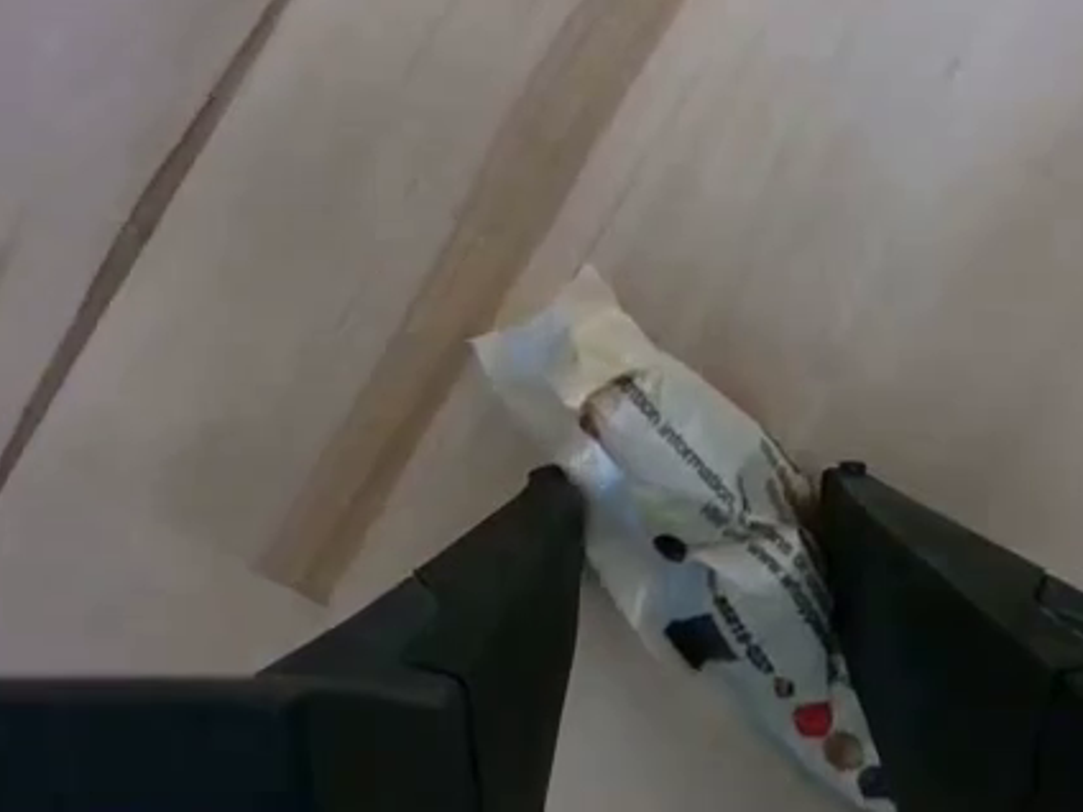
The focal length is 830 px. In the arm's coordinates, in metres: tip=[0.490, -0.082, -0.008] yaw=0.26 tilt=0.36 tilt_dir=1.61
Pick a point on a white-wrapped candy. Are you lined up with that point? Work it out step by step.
White-wrapped candy: at (683, 519)
Going straight down, the gripper lands at: (704, 505)
Offset right in the image ≈ -0.005 m
Offset up in the image ≈ 0.001 m
Image right, in the arm's axes = (cos(yaw), sin(yaw)) = (cos(0.26), sin(0.26)) = (0.966, 0.257)
Image up, in the arm's axes = (-sin(yaw), cos(yaw)) = (-0.257, 0.966)
Move = offset right × image right + offset up × image up = -0.005 × (0.966, 0.257) + 0.001 × (-0.257, 0.966) = (-0.005, 0.000) m
Goal = tip + move = (0.490, -0.082) + (-0.005, 0.000) = (0.485, -0.082) m
Distance to move = √((-0.005)² + 0.000²) = 0.005 m
Lined up (within 0.02 m)? 0.005 < 0.02, so yes
